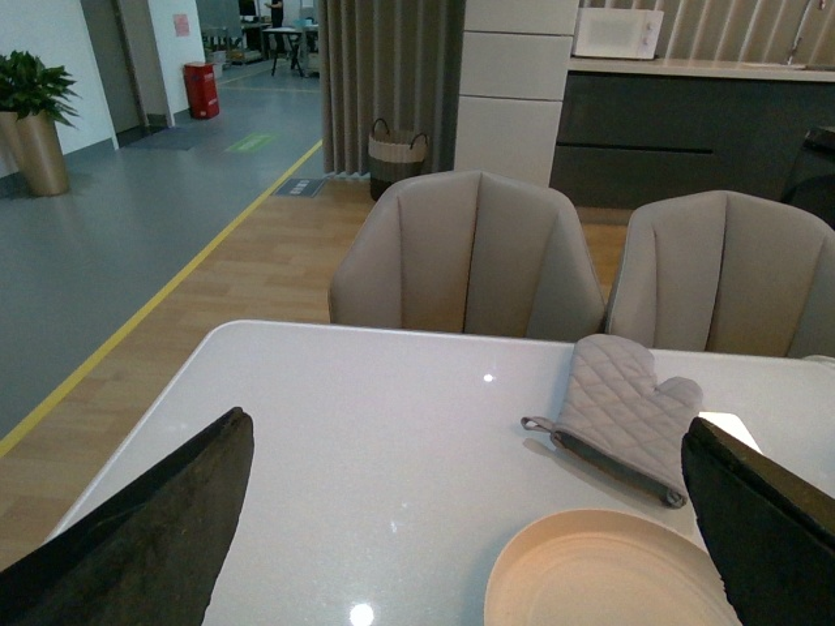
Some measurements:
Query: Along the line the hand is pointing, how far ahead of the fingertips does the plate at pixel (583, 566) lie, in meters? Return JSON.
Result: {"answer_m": 0.20}
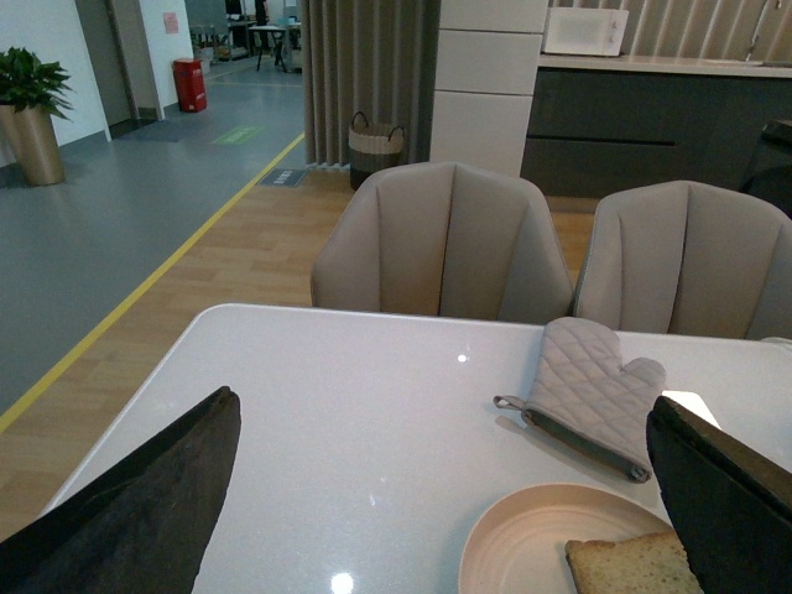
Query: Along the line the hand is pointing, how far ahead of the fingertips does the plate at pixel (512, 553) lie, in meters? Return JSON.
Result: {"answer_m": 0.19}
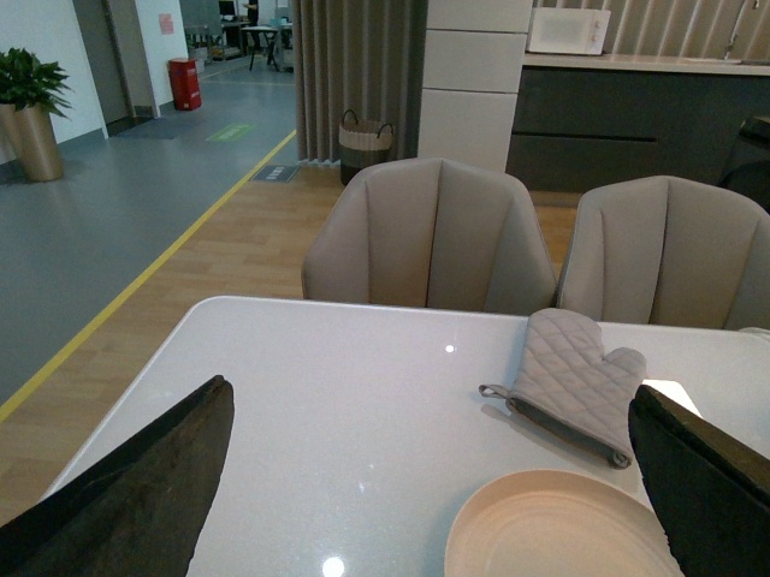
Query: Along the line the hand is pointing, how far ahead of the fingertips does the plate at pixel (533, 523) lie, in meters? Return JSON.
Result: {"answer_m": 0.20}
